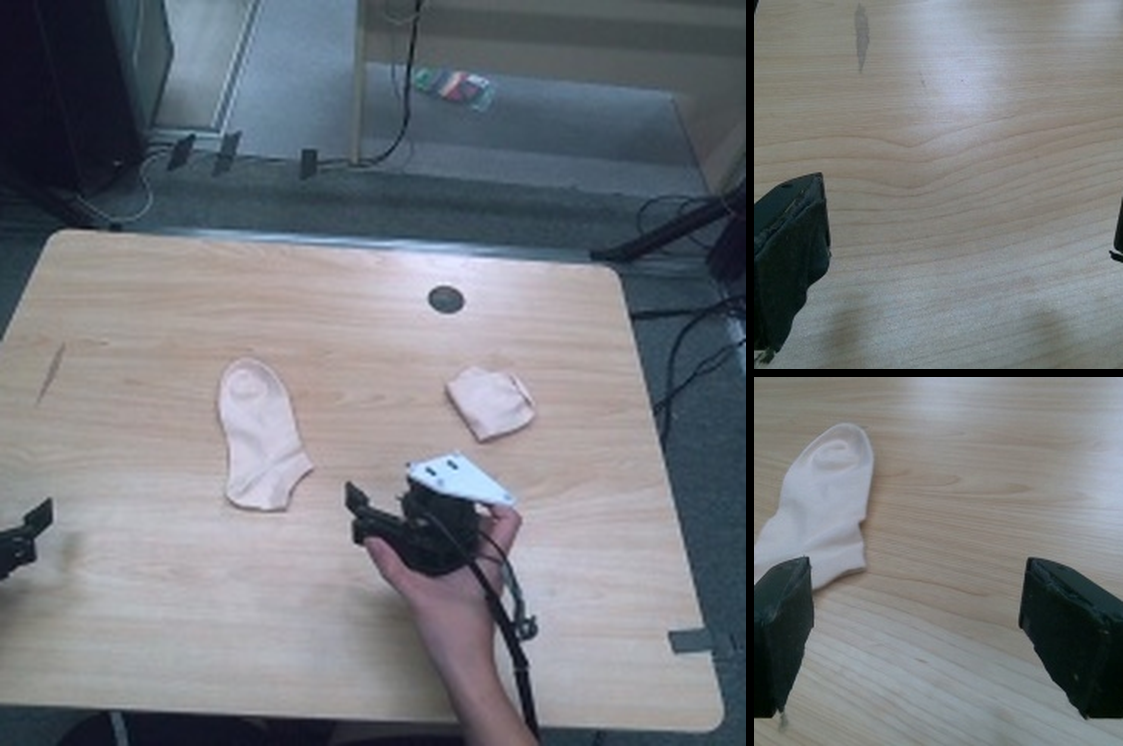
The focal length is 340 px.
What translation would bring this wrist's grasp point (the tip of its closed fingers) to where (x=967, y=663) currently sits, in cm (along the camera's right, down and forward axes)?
(2.1, 4.3, 5.2)

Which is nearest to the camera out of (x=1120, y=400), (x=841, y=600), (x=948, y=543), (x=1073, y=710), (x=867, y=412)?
(x=1073, y=710)

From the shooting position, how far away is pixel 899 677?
0.530ft

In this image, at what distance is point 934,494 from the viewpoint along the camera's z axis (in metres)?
0.247

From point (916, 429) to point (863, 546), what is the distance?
14.6 centimetres

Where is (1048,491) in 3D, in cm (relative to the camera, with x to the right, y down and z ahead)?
(7.3, -4.7, 23.8)

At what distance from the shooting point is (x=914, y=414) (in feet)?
1.077

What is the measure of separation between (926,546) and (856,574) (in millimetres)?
48

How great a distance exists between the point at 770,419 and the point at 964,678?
1.190 ft

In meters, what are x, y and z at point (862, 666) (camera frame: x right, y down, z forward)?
(-0.039, 0.053, 0.166)

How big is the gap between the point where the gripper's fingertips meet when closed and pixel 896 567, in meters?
0.096

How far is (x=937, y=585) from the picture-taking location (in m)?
0.195

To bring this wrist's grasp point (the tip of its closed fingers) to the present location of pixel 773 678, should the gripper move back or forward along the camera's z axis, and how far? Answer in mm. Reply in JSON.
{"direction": "back", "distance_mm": 49}

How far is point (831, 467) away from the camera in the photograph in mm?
283

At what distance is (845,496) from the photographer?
254 mm

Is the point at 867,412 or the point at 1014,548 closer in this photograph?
the point at 1014,548

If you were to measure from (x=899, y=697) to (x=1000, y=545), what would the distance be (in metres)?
0.108

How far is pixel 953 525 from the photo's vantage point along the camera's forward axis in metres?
0.225

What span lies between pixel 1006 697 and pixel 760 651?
12.0 cm

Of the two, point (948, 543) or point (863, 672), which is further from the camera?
point (948, 543)

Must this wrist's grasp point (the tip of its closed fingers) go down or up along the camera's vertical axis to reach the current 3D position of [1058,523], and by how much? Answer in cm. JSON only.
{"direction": "up", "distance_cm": 3.0}

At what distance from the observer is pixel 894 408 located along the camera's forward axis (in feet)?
1.119

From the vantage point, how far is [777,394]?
16.00 inches

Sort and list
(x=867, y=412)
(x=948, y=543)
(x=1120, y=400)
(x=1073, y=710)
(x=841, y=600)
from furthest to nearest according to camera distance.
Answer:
(x=867, y=412)
(x=1120, y=400)
(x=948, y=543)
(x=841, y=600)
(x=1073, y=710)

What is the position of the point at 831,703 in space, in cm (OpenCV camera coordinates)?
(-5.1, 6.8, 15.5)

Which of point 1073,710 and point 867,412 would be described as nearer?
point 1073,710

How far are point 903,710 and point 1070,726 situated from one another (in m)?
0.069
